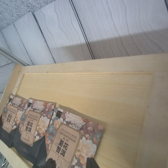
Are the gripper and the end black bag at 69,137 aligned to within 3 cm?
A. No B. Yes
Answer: B. Yes
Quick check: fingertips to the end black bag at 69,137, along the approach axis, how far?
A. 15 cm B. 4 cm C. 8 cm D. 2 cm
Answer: B. 4 cm
